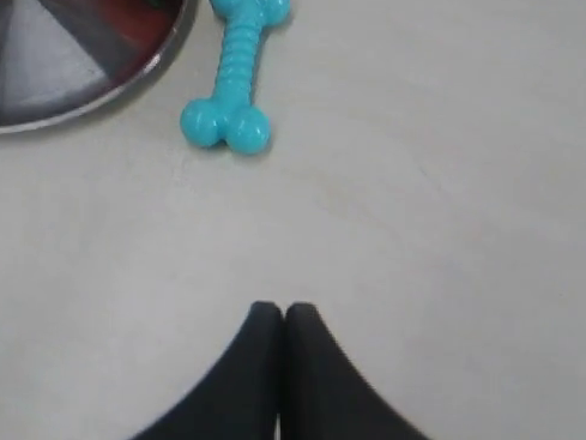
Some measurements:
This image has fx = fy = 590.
Q1. Find the distance between the plate at (20, 54) and the camera.
A1. The plate at (20, 54) sits about 415 mm away.

Q2. How far from the camera would you say the bone is?
A2. Depth: 399 mm.

Q3. Can you tell how far pixel (120, 68) is from the camera?
A3. 410 mm, roughly.

